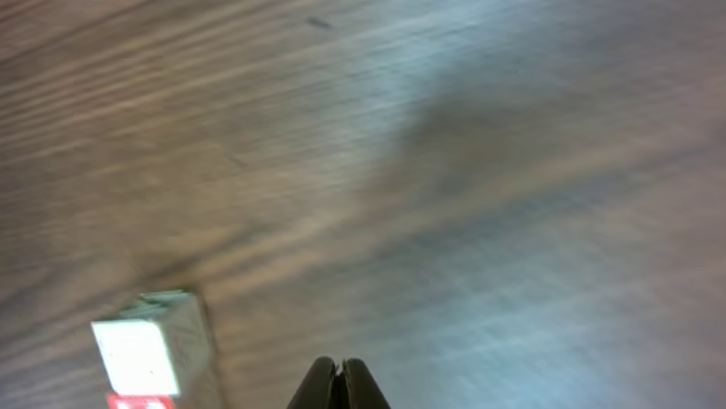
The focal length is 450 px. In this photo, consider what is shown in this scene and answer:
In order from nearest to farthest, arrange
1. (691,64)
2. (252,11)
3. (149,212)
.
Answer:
(691,64) < (252,11) < (149,212)

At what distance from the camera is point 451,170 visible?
0.518 feet

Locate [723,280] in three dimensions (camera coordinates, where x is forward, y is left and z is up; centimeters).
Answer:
(14.9, -11.5, -2.4)

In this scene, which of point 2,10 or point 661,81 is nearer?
point 661,81

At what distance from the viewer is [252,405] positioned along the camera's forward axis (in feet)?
0.640

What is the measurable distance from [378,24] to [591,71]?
6.8 cm

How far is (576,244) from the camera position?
0.155 meters

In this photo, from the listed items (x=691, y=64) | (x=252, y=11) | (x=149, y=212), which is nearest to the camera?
(x=691, y=64)

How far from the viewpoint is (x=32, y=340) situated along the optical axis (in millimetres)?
212

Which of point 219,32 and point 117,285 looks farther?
point 117,285

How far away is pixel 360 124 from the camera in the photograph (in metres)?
0.160

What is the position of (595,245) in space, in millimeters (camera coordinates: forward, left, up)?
(154, -77, -14)

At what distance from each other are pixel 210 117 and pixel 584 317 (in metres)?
0.154

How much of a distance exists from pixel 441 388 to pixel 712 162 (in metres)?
0.118

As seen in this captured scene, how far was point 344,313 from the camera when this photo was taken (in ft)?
0.580

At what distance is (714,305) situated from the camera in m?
0.151

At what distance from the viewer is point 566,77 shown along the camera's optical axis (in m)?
0.145

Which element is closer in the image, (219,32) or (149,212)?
(219,32)

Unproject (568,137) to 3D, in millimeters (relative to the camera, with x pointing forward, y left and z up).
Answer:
(149, -65, 22)

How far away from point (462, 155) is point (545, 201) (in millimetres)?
31

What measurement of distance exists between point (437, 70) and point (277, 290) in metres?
0.102

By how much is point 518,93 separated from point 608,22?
3.1cm

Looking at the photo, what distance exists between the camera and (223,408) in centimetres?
19.8
